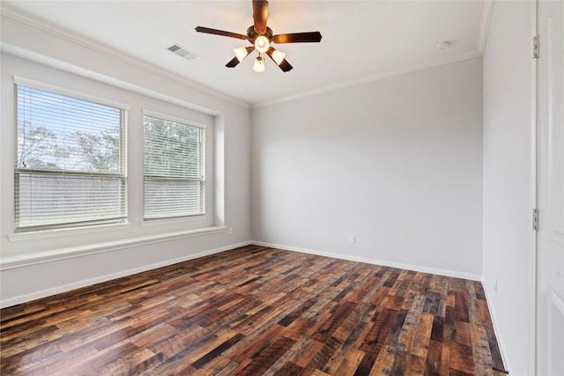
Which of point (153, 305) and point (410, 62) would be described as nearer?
point (153, 305)

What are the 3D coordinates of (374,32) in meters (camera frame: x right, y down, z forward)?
(1.03, -1.74, 2.84)

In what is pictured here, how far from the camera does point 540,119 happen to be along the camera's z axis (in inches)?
44.7

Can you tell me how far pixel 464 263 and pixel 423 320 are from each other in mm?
1521

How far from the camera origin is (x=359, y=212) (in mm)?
4133

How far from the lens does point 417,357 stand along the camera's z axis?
179cm

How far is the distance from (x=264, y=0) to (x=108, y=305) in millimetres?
3301

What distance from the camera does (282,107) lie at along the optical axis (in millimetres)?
5062

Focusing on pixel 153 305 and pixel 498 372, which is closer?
pixel 498 372

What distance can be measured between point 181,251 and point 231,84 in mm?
2923

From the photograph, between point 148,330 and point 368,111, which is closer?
point 148,330

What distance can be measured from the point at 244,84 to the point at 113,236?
10.2 feet

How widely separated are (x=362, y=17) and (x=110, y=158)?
3.66 meters

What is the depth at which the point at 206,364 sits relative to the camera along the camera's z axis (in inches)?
68.2

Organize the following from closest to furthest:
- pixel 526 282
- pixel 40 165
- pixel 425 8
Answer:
pixel 526 282 < pixel 425 8 < pixel 40 165

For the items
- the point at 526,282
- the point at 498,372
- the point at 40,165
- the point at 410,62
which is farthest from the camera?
the point at 410,62

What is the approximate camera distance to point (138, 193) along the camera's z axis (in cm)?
388

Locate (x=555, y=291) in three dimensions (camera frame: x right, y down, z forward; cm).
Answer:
(106, 40, 99)

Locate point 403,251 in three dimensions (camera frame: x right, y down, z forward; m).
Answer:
(1.79, 0.94, 3.76)

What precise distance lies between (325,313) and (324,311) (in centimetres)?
5

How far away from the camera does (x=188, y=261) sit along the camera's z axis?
418cm

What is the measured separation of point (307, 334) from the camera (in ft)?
6.84

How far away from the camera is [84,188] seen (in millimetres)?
3357
